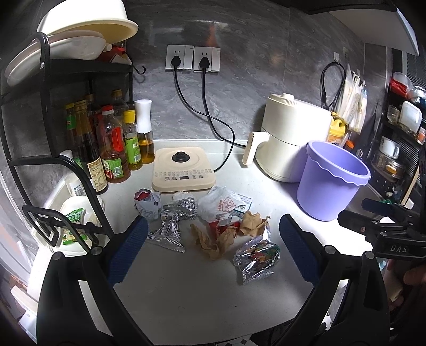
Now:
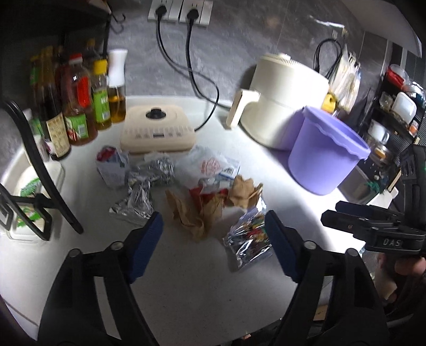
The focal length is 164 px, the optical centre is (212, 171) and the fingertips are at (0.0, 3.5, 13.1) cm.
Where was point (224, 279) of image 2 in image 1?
[232, 290]
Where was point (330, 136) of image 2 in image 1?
[328, 170]
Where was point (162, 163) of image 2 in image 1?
[187, 202]
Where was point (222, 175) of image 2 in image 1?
[236, 210]
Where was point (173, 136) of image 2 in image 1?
[196, 177]
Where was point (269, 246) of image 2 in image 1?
[271, 263]
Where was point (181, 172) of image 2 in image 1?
[203, 209]
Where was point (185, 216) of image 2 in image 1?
[204, 242]
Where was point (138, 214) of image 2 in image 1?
[169, 240]
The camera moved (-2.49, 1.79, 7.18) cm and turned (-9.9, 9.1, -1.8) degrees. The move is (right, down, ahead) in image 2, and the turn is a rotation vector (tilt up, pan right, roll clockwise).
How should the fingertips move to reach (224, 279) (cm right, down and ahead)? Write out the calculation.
Same point in image 1: (232, 290)
Lens distortion: too large to triangulate
Estimated depth ≈ 17.6 cm
Right of the camera ≈ 1.5 cm
Down from the camera ≈ 13.8 cm
From the fingertips = (right, down, depth) - fingertips = (1.5, 13.8, 17.6) - (0.0, 3.5, 13.1) = (1.5, 10.3, 4.5) cm
Between the fingers? no
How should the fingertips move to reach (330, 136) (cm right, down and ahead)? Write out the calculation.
Same point in image 1: (328, 170)
Lens distortion: too large to triangulate
Estimated depth ≈ 24.6 cm
Right of the camera ≈ 22.2 cm
Down from the camera ≈ -6.5 cm
From the fingertips = (right, down, depth) - fingertips = (22.2, -6.5, 24.6) - (0.0, 3.5, 13.1) = (22.2, -10.0, 11.5) cm
Between the fingers? no
